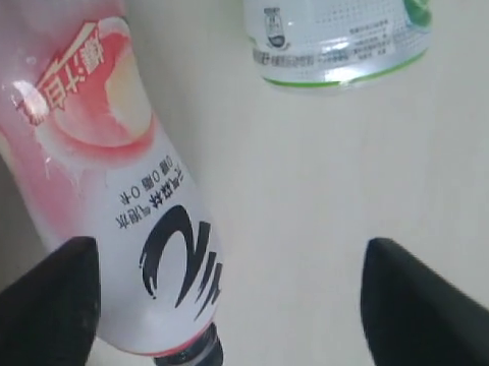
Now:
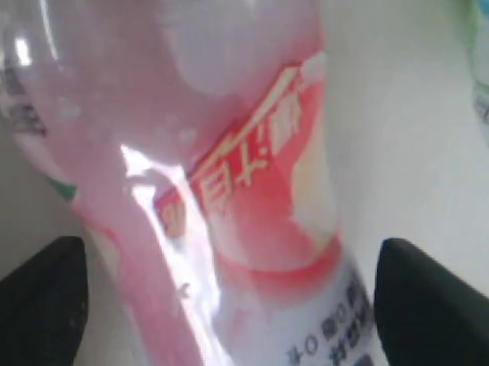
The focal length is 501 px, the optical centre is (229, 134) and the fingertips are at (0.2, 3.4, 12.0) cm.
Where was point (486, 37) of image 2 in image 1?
[245, 7]
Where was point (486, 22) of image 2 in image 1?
out of view
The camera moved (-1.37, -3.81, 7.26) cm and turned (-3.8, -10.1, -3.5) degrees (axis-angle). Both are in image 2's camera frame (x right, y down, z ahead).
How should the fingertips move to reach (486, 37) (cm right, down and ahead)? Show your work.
Same point in image 1: (245, 7)
Lens distortion: small
Corrected for the turn = (245, 7) rotated by (3.8, 10.1, 3.5) degrees = (345, -28)
Disparity in x = 345 - 486 = -141 px
Pixels from centre = 345 - 229 = 116 px
Depth = (focal length * move right - pixels from centre * move ahead) / disparity = (501 * (-1.37) - 116 * 7.26) / (-141) = (-686.37 - 842.16) / (-141) = -1528.53 / (-141) = 10.8 cm
Right of the camera = (x - centre x) * depth / focal length = (486 - 229) * 10.8 / 501 = 5.5 cm
Down from the camera = (y - centre y) * depth / focal length = (37 - 134) * 10.8 / 501 = -2.1 cm
From the fingertips = (right, down, depth) - fingertips = (5.5, -2.1, 10.8) - (0.2, 3.4, 12.0) = (5.3, -5.5, -1.2) cm
Between the fingers? no
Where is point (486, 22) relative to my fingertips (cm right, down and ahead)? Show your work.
Same point in image 1: out of view, so can't triangulate
Estimated depth ≈ 11.1 cm
Right of the camera = (x - centre x) * depth / focal length = (486 - 229) * 11.1 / 501 = 5.7 cm
Down from the camera = (y - centre y) * depth / focal length = (22 - 134) * 11.1 / 501 = -2.5 cm
From the fingertips = (right, down, depth) - fingertips = (5.7, -2.5, 11.1) - (0.2, 3.4, 12.0) = (5.5, -5.9, -0.9) cm
Between the fingers? no
